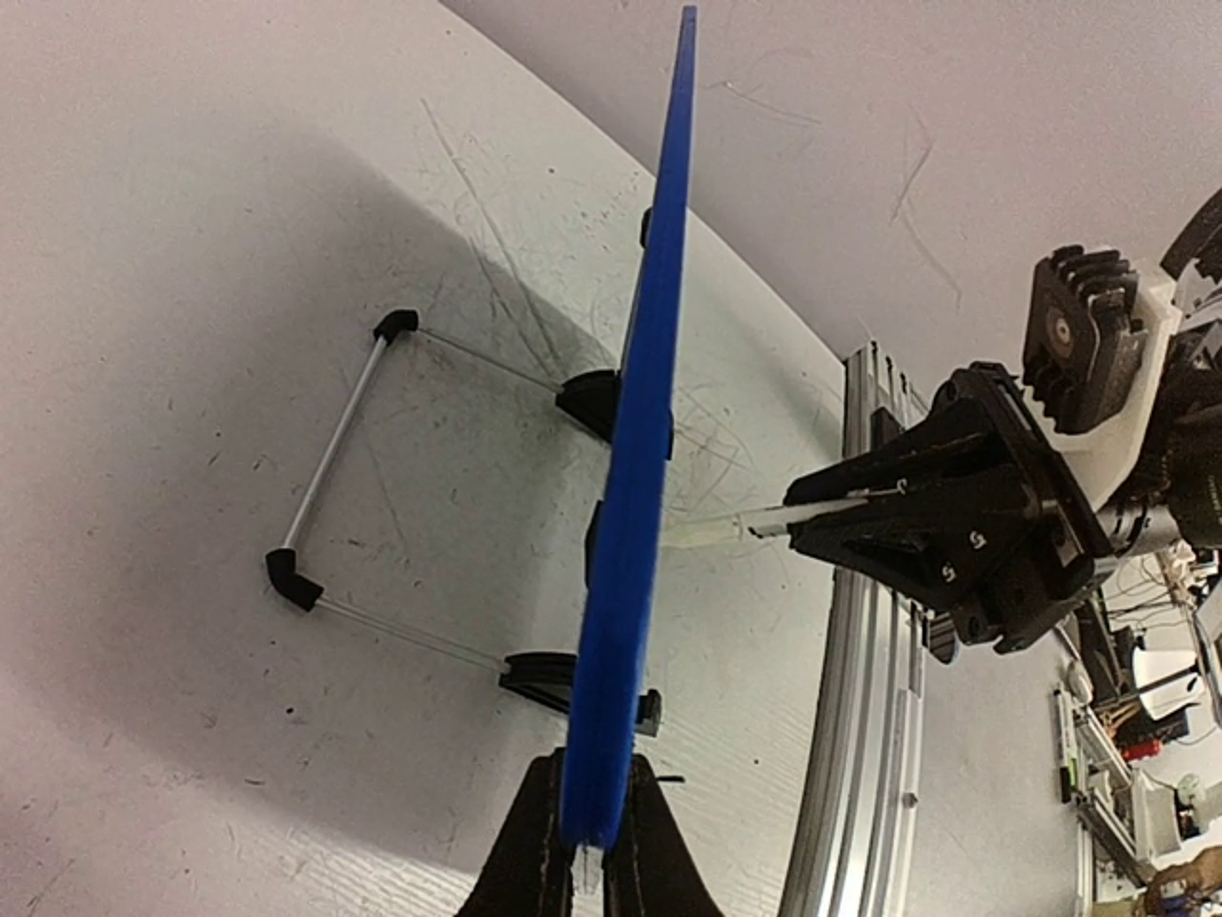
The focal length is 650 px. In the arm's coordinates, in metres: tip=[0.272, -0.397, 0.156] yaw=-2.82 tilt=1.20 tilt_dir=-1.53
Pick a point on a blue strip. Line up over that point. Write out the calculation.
Blue strip: at (608, 673)
Spot straight below the gripper: (342, 813)
Error right in the image ~ -0.025 m (measured parallel to the ground, though from here the point appears right of the landing spot)
Error up in the image ~ 0.003 m
Image right, in the arm's axes = (cos(yaw), sin(yaw)) = (cos(-2.82), sin(-2.82)) = (-0.949, -0.316)
Image up, in the arm's axes = (-sin(yaw), cos(yaw)) = (0.316, -0.949)
Move = error right * image right + error up * image up = -0.025 * (-0.949, -0.316) + 0.003 * (0.316, -0.949) = (0.025, 0.005) m
Target = tip + move = (0.272, -0.397) + (0.025, 0.005) = (0.297, -0.392) m
Distance to move = sqrt(0.025**2 + 0.005**2) = 0.025 m
Lined up before the move (within 0.02 m)? 0.025 >= 0.02, so no
